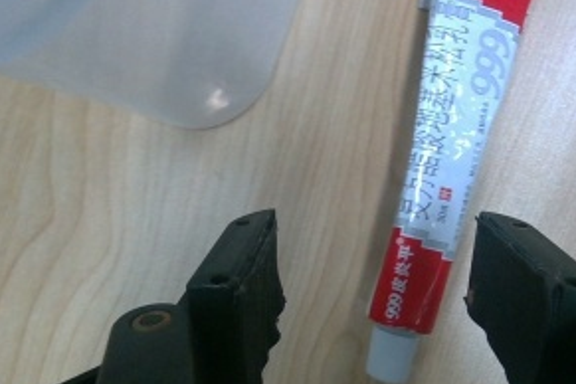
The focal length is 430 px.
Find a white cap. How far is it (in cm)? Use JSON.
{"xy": [392, 347], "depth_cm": 13.2}
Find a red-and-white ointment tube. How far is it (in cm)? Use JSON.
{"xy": [474, 20], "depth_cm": 12.8}
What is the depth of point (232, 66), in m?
0.132
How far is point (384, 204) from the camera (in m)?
0.146
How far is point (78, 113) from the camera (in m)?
0.157
